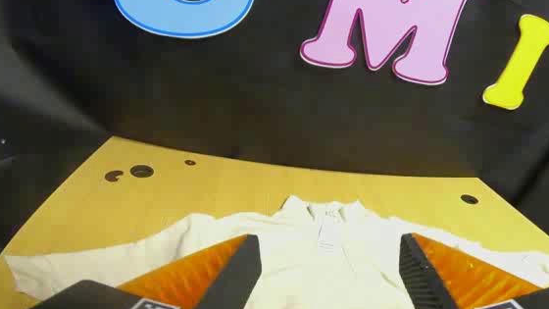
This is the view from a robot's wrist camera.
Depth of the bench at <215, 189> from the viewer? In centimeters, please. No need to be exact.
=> about 67 cm
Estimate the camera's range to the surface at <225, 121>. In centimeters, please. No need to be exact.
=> about 71 cm
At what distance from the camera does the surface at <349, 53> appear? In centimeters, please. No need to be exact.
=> about 58 cm
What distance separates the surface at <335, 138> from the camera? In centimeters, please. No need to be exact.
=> about 74 cm
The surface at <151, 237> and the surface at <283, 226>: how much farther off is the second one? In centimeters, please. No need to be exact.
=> about 8 cm
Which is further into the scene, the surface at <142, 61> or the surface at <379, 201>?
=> the surface at <379, 201>
